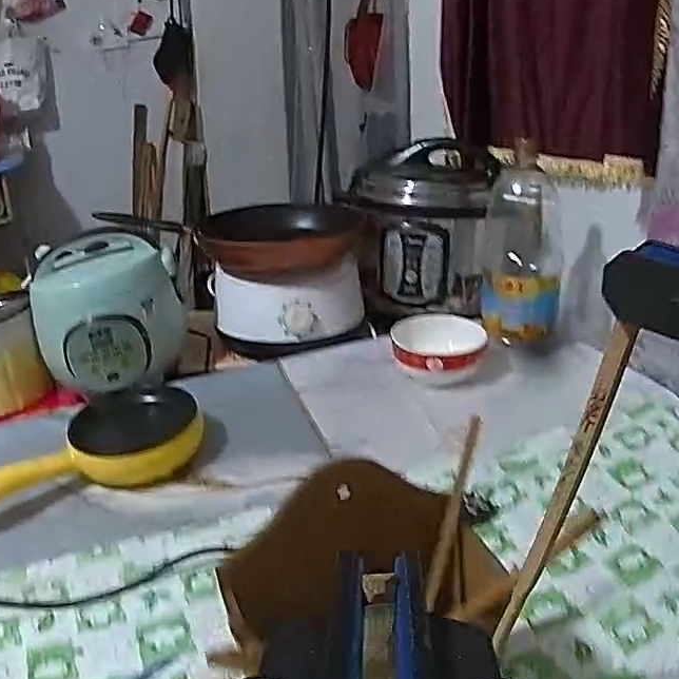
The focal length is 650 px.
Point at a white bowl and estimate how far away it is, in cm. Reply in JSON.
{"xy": [440, 350], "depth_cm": 78.9}
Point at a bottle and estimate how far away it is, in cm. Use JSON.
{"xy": [519, 271], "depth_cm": 82.8}
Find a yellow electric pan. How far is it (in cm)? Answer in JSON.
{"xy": [134, 440], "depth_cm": 63.8}
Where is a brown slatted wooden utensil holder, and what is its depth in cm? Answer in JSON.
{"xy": [366, 524], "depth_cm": 34.7}
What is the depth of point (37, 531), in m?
0.570
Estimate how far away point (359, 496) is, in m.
0.338
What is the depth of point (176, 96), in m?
2.014
